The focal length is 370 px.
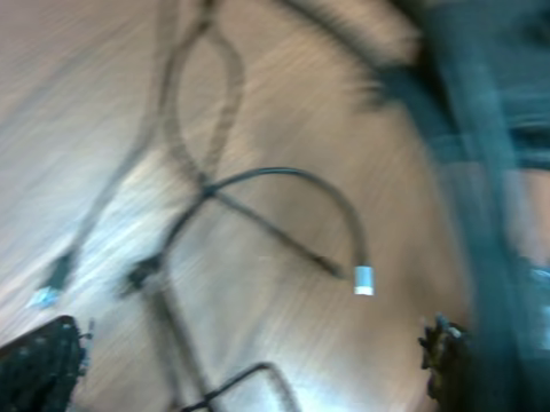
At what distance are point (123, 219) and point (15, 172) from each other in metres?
0.093

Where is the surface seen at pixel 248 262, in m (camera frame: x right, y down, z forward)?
(-0.025, 0.052, 0.343)

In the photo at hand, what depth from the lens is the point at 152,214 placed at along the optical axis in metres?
0.324

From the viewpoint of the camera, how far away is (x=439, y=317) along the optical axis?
1.276 ft

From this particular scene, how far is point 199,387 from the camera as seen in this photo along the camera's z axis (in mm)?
303

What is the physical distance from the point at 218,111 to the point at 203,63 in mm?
55

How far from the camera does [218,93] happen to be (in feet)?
1.232

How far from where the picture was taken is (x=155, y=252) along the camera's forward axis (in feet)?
1.038

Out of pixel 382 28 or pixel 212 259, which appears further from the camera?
pixel 382 28

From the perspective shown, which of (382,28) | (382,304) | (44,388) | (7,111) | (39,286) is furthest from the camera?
(382,28)

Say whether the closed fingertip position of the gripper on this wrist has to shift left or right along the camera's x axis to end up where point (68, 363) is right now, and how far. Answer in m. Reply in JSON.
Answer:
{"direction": "left", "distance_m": 0.046}

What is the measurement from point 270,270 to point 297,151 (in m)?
0.127

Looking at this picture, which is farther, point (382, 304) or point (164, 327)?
point (382, 304)

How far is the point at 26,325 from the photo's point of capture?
27.1cm

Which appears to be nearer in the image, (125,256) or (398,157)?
(125,256)

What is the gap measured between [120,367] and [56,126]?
0.688ft

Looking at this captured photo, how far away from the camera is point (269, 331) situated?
33.4 centimetres

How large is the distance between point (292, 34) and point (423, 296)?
0.324 meters

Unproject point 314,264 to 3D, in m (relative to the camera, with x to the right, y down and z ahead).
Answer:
(0.038, 0.057, 0.365)

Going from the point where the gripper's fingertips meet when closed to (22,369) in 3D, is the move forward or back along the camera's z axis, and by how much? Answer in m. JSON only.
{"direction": "back", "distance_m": 0.024}

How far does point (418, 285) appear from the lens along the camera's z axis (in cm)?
40.0

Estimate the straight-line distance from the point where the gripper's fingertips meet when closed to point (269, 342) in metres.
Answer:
0.253

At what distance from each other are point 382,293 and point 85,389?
27.9 cm

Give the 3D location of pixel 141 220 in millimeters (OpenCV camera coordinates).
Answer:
(-116, 12, 319)

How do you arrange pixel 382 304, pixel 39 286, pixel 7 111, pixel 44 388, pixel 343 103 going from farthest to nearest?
pixel 343 103 > pixel 382 304 > pixel 7 111 > pixel 39 286 > pixel 44 388

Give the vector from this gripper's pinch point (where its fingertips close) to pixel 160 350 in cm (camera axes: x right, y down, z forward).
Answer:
(-8.8, 8.4, 20.4)

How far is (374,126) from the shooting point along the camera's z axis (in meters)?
0.434
